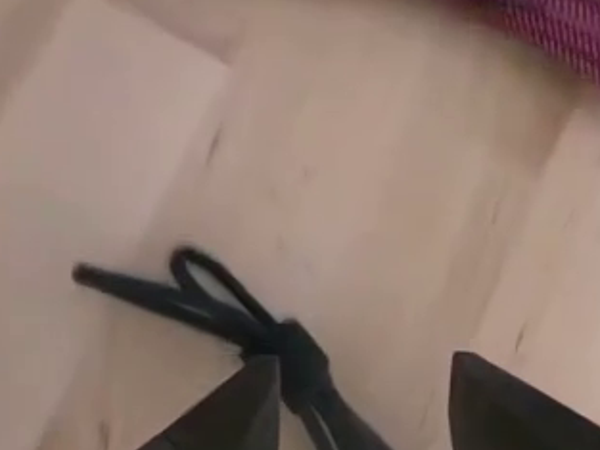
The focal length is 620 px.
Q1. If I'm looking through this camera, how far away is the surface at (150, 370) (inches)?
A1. ~5.7 inches

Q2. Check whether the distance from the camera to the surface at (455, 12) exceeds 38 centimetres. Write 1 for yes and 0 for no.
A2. 0

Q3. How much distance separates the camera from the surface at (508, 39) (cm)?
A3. ~18.3 centimetres

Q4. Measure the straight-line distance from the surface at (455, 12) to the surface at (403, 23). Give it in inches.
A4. ~0.7 inches

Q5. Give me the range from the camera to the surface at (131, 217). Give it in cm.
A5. ~14.9 centimetres

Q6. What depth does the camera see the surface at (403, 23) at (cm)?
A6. ~17.4 centimetres

